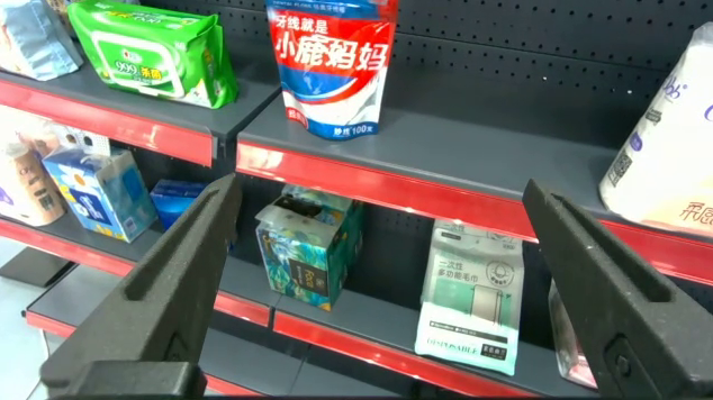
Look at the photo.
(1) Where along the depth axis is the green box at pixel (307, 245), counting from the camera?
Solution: 57.5 cm
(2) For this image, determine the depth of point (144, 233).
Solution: 76.9 cm
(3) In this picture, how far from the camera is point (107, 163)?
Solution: 67.0 cm
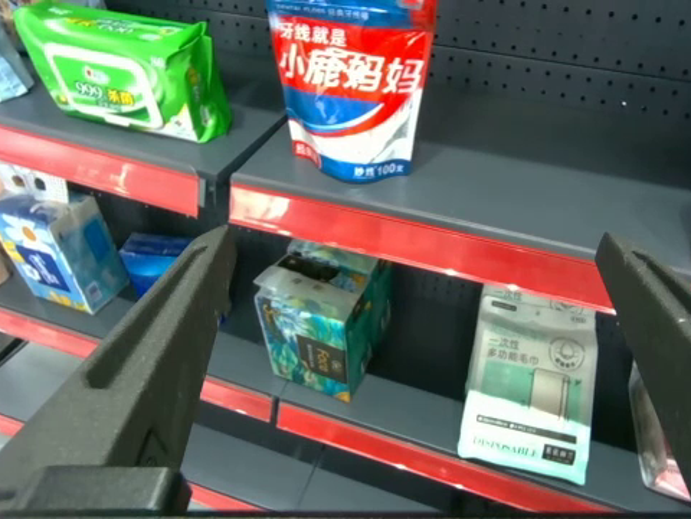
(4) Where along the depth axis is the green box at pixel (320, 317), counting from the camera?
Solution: 57.9 cm
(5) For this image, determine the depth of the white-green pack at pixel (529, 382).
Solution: 63.2 cm
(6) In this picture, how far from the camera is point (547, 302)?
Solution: 70.9 cm
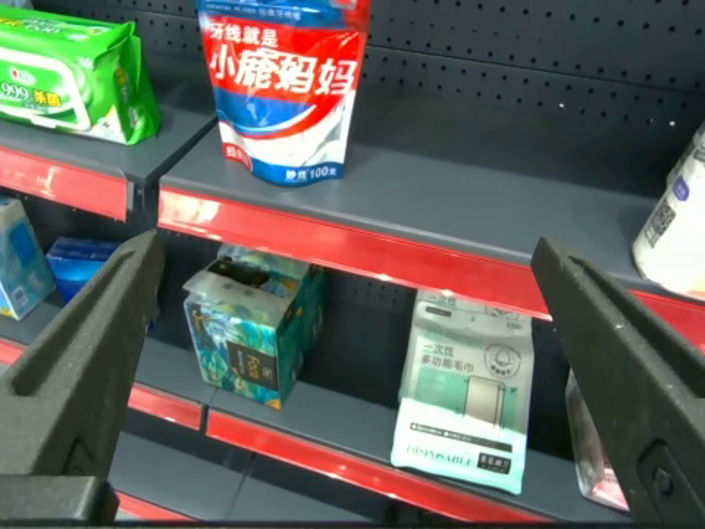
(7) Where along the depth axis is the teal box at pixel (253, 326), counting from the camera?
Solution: 56.9 cm
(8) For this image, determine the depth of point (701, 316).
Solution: 38.1 cm
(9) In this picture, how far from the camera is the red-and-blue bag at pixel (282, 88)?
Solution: 40.3 cm
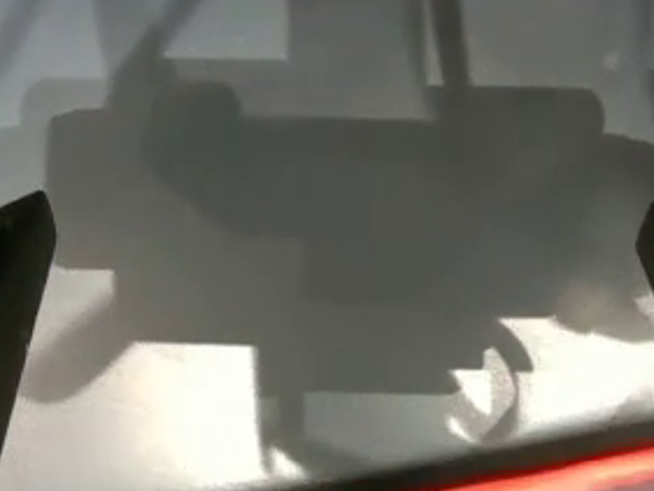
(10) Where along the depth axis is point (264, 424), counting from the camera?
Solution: 16.5 cm
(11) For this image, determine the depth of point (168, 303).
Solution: 15.7 cm
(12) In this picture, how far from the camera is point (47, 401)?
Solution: 15.9 cm
